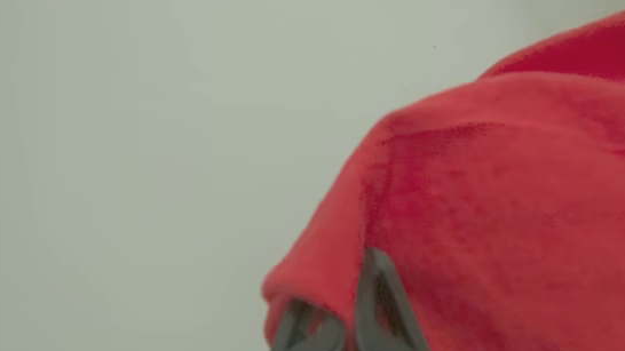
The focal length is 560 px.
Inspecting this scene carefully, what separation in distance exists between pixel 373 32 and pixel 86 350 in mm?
596

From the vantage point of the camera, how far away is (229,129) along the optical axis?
2.338ft

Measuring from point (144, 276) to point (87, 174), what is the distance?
12.7cm

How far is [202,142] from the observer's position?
0.69 meters

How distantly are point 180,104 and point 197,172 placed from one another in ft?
0.27

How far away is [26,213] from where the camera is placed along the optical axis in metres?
0.57

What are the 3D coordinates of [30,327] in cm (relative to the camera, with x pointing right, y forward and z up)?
(-28.1, 56.2, -15.3)

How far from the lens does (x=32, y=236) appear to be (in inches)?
22.55

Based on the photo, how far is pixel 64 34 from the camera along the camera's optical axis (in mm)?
611

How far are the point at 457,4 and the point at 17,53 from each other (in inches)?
28.11

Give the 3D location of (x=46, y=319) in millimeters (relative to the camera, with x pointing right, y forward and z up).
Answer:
(-269, 571, -147)

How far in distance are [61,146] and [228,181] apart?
0.19 m

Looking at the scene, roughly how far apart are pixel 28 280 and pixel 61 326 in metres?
0.06

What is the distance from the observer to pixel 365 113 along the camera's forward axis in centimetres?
84.3

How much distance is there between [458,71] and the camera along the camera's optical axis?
0.98 metres

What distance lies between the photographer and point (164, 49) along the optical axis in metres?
0.68

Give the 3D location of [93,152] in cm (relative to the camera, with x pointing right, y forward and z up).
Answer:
(-23.3, 61.7, 2.3)

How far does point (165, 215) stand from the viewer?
654mm
